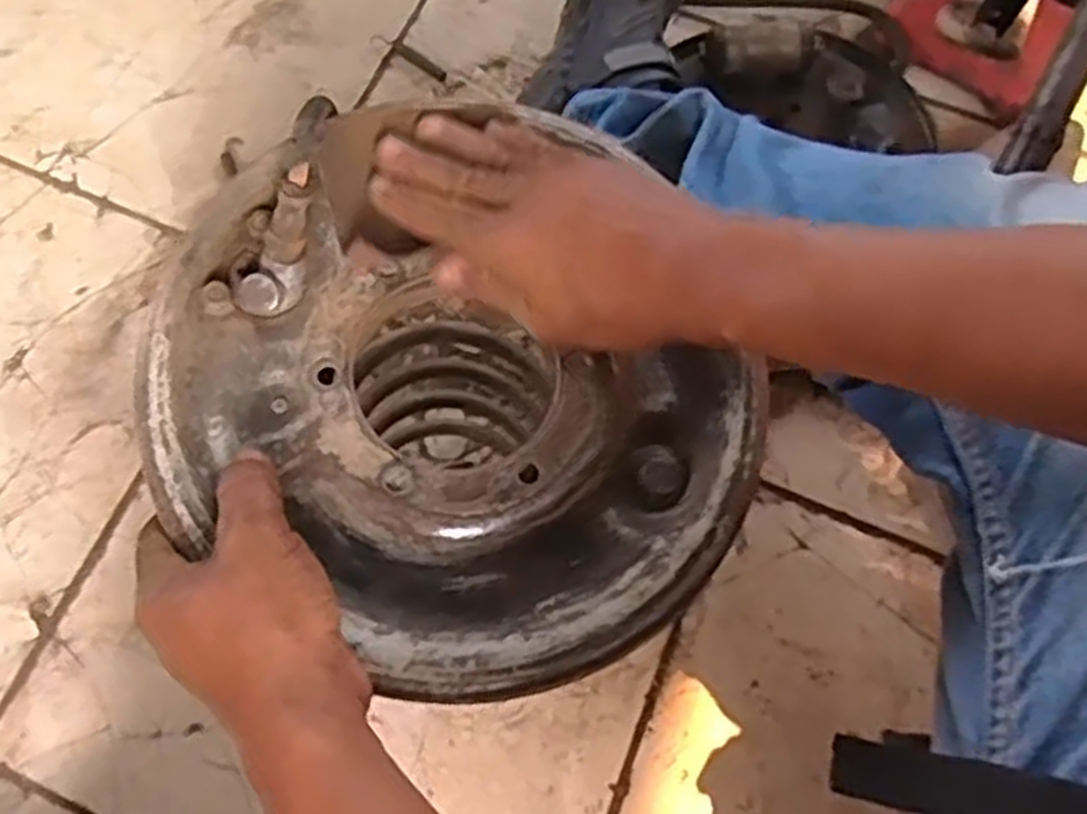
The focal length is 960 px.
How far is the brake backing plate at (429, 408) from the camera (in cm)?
42.7
